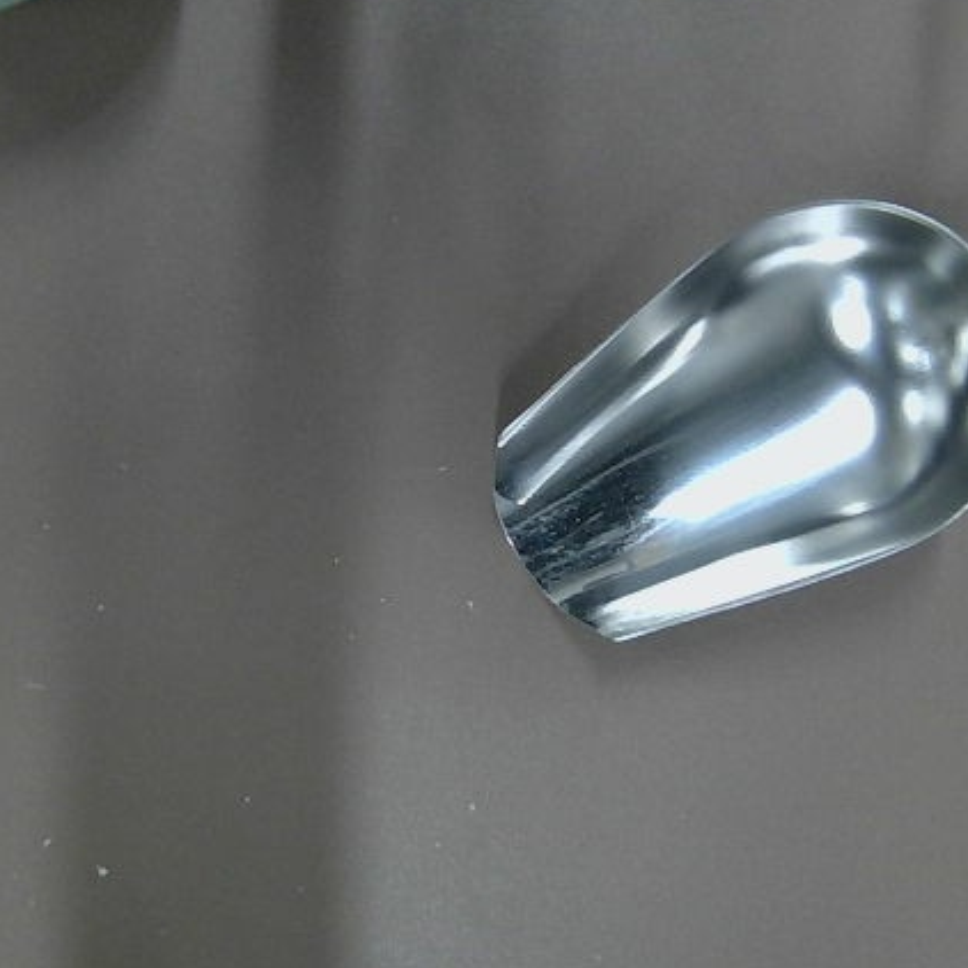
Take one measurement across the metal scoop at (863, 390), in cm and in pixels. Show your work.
Actual size ≈ 9.5 cm
Endpoints: (800, 209), (917, 542)
Apparent size = √((917 - 800)² + (542 - 209)²) = 353 px
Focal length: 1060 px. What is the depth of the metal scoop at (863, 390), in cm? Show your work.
Depth = focal length · actual size / apparent size = 1060 · 9.5 / 353 = 28.5 cm
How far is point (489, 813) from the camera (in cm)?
32.7
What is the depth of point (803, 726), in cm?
32.4
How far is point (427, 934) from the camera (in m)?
0.329
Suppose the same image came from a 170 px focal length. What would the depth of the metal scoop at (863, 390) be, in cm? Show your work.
Depth = focal length · actual size / apparent size = 170 · 9.5 / 353 = 4.6 cm
